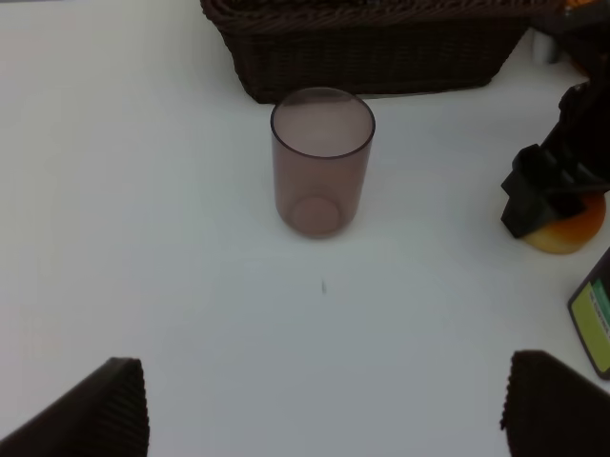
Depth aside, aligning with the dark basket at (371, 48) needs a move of 0.049 m to the right and 0.028 m up.
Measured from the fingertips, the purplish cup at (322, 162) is 0.241 m away.
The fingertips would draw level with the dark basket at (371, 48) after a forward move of 0.397 m.
